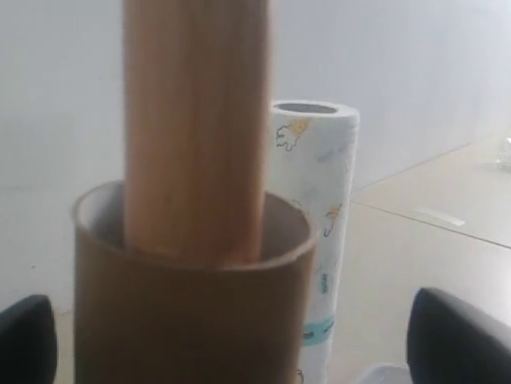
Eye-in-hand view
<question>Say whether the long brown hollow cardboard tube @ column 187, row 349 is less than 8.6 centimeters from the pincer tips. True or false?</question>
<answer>True.</answer>
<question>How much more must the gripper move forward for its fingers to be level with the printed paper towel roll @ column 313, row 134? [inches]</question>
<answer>About 9.2 inches.</answer>
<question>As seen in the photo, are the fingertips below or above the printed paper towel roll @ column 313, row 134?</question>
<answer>Below.</answer>
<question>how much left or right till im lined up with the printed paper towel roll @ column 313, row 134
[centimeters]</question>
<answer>Right by 5.3 centimeters.</answer>
